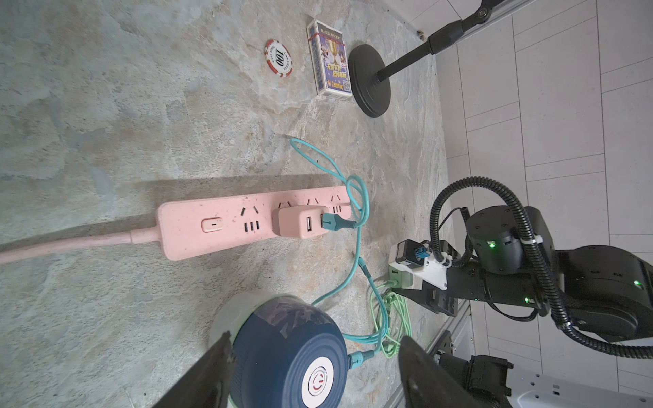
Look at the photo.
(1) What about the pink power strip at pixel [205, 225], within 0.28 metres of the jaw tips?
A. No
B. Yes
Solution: B
